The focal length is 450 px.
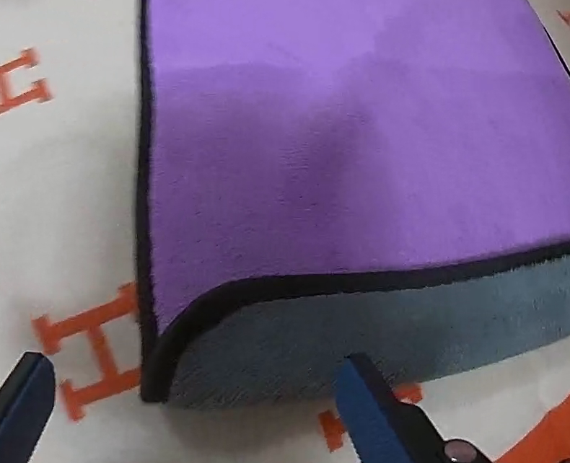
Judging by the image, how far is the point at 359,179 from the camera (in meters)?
0.197

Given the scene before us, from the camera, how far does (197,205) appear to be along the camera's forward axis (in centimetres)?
18.1

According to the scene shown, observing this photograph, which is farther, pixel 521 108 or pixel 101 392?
pixel 521 108

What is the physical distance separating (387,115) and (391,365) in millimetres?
120

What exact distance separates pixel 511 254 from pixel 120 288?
0.576 feet

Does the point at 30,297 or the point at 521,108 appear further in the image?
the point at 521,108

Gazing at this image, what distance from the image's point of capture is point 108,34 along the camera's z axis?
8.38 inches

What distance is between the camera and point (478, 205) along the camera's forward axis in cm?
20.6

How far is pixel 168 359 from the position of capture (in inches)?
5.35

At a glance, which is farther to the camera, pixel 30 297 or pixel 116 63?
pixel 116 63

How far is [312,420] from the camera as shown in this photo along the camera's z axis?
0.539ft

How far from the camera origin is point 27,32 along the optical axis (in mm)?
207

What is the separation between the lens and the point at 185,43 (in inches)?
8.29

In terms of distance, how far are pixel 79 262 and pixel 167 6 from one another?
0.150 meters

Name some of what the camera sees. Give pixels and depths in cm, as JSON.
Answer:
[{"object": "purple towel", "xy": [345, 73], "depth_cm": 21.8}, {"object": "grey underside", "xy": [401, 324], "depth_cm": 16.4}]

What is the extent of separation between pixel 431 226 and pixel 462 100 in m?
0.084

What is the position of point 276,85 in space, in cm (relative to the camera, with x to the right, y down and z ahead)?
(-0.2, -7.1, 20.9)

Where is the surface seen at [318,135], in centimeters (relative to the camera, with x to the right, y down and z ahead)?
(1.6, -4.4, 20.2)
